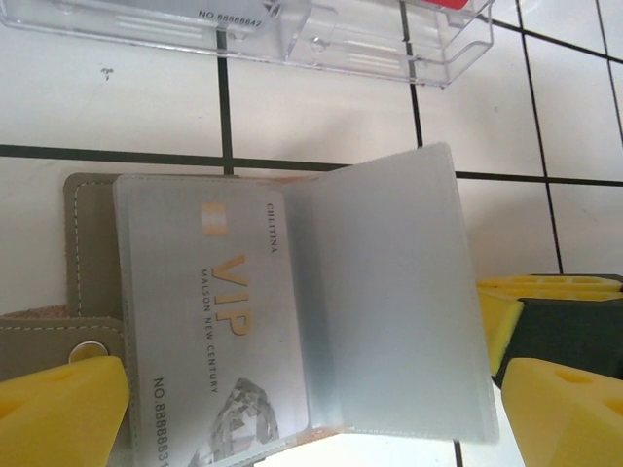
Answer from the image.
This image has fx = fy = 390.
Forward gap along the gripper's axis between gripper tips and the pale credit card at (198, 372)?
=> 19 mm.
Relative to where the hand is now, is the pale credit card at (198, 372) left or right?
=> Left.
